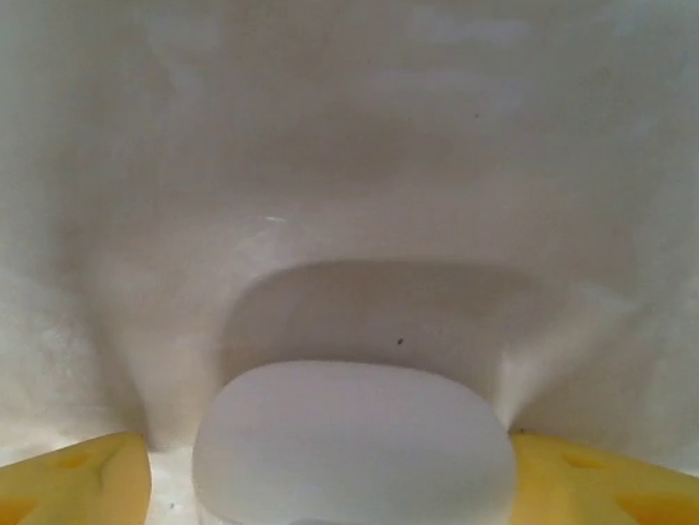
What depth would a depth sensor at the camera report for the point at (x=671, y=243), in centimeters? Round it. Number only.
7
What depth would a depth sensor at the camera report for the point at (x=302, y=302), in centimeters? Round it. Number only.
8
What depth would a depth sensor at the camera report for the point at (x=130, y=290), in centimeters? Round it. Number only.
8
